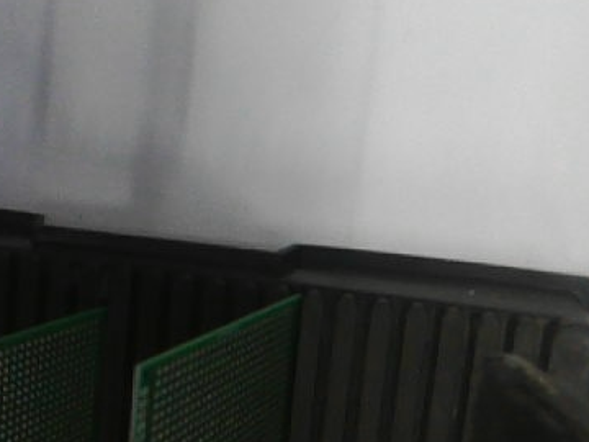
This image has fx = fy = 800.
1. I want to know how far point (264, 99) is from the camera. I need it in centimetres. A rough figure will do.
26
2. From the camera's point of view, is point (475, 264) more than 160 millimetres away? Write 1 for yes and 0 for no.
1
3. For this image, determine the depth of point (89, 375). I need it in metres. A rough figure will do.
0.23
